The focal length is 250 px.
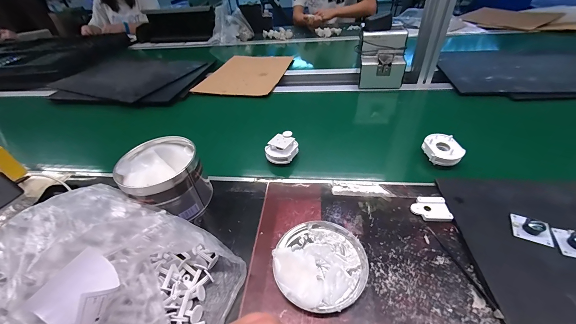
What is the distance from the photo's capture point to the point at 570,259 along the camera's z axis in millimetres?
328

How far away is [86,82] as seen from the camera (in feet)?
3.167

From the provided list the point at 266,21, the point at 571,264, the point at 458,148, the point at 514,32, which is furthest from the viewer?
the point at 266,21

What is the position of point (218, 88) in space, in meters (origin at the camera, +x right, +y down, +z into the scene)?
(-0.234, -0.248, 0.837)

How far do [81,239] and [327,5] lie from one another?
1720 millimetres

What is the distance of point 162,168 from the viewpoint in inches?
17.93

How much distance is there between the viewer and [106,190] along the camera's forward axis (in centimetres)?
38.1

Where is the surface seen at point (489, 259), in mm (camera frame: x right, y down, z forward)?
(277, 135, 342)

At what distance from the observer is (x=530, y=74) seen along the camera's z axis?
746mm

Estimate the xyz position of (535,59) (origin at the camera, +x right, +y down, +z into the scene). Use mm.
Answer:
(849, -353, 854)

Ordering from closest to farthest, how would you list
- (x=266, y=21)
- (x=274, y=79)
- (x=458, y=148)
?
1. (x=458, y=148)
2. (x=274, y=79)
3. (x=266, y=21)

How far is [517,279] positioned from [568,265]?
2.89 inches

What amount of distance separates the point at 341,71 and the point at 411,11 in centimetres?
73.1

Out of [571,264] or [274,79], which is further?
[274,79]

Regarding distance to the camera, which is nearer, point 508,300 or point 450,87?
point 508,300

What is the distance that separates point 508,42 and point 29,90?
199.9 centimetres

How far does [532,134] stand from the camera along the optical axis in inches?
24.84

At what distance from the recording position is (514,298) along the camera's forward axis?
302mm

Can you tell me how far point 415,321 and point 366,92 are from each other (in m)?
0.635

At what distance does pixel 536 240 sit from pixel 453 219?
0.101 m

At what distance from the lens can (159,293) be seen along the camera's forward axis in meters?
0.311

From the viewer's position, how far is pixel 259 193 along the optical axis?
1.531ft

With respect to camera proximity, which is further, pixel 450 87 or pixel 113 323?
pixel 450 87
